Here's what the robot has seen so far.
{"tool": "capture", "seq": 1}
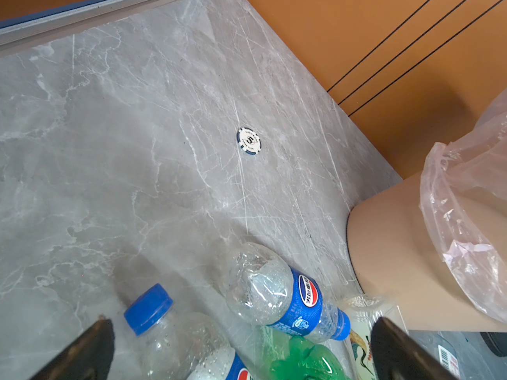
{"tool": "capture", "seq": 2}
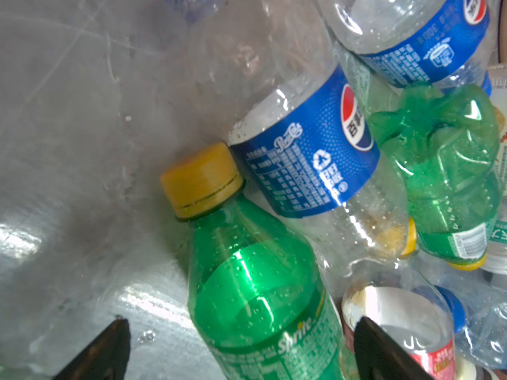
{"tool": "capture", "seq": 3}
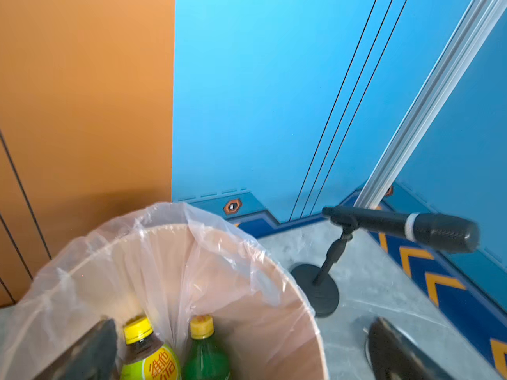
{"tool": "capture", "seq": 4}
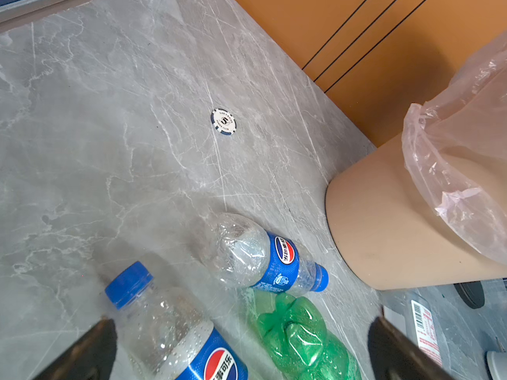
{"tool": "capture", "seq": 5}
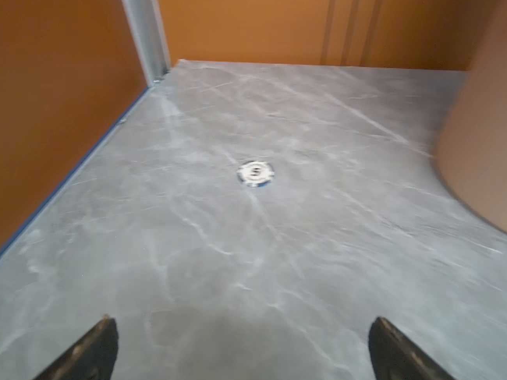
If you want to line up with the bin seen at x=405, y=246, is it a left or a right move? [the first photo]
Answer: Right, as far as I can tell.
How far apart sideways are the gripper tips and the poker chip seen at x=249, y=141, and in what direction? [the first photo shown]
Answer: Best guess: 12 mm right.
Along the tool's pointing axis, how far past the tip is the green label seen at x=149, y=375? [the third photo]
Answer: Approx. 109 mm.
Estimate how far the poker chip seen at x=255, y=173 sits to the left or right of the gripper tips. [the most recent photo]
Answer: My estimate is 17 mm right.
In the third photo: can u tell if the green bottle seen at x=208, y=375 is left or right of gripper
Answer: Left, no doubt.
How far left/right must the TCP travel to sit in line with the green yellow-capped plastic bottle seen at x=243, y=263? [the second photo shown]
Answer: I'd say 1 mm right.
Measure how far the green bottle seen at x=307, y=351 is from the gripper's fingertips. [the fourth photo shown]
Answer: 157 mm in a straight line.
